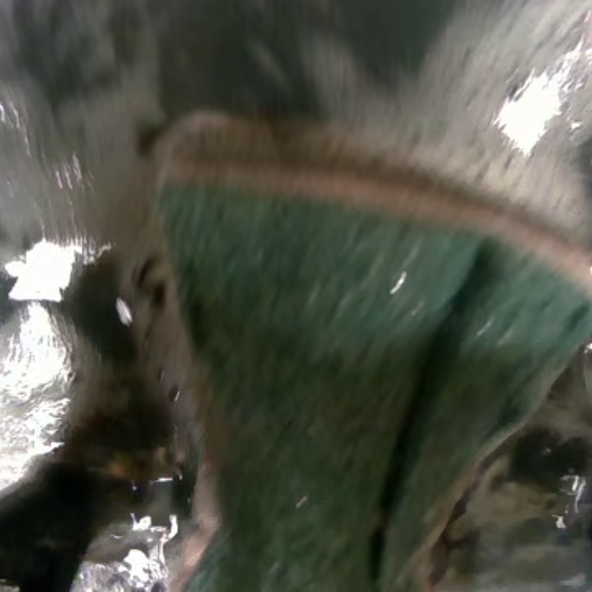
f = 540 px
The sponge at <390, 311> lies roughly 4 cm from the fingertips.
